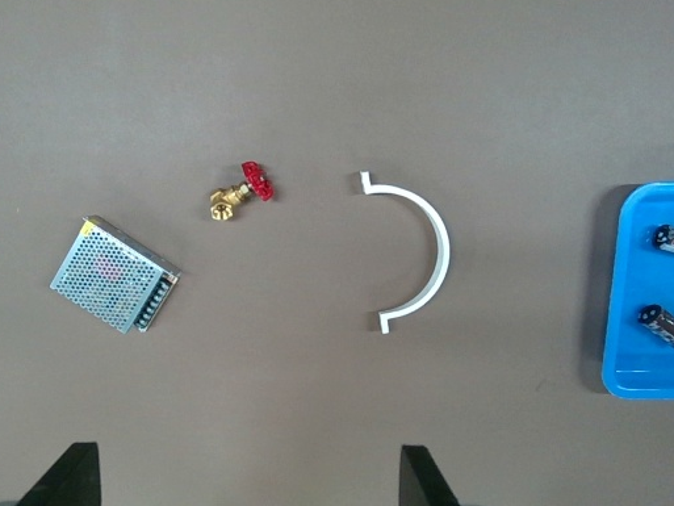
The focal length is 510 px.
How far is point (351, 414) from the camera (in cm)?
67.8
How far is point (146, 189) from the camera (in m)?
0.63
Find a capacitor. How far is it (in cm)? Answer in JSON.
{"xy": [654, 317], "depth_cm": 60.6}
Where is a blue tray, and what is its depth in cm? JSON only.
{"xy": [643, 367], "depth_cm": 64.6}
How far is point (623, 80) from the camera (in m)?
0.58
